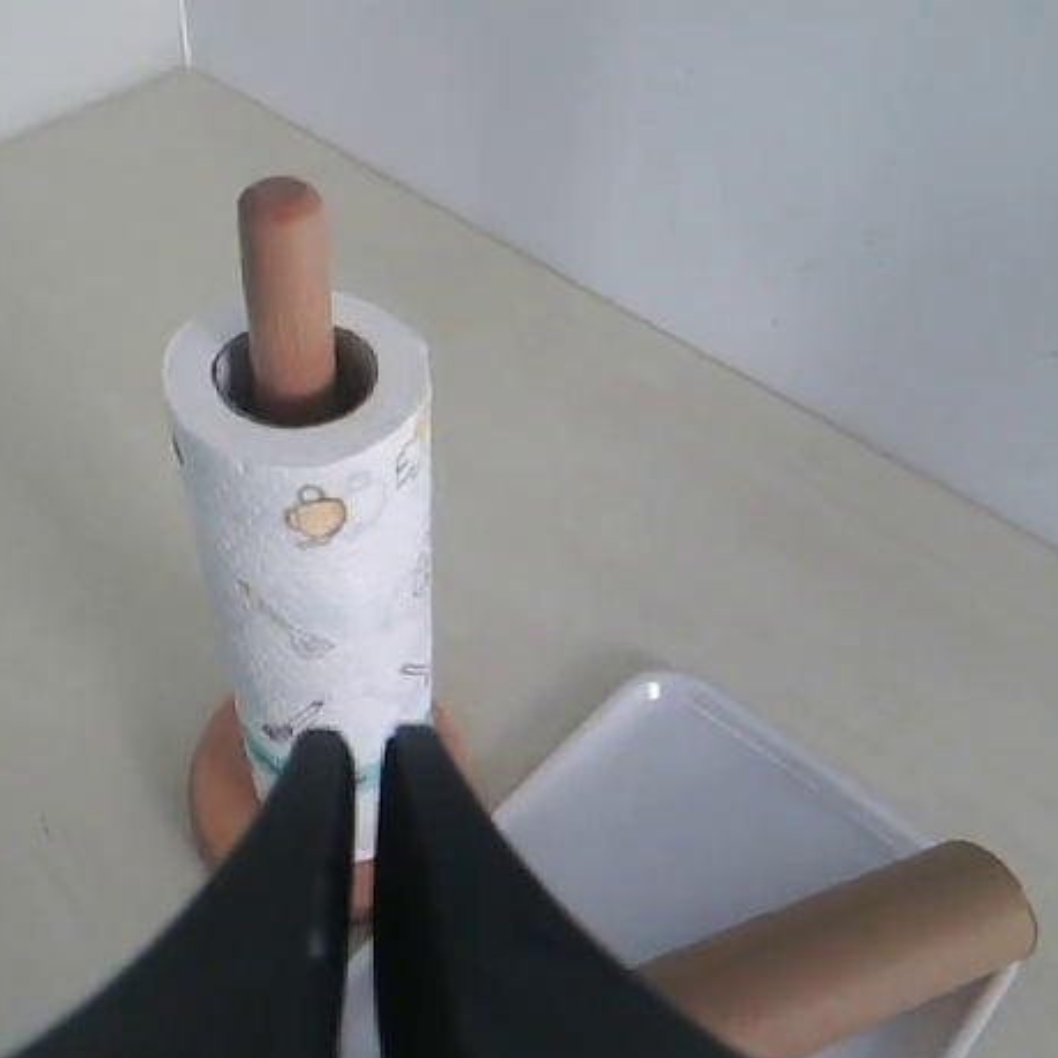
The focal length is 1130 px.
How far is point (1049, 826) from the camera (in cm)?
52.7
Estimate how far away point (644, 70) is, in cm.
67.2
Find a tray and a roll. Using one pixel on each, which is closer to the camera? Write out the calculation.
Tray: pixel (674, 796), depth ~ 53.6 cm
Roll: pixel (312, 517), depth ~ 31.4 cm
Depths: 31.4 < 53.6
Answer: roll
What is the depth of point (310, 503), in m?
0.310
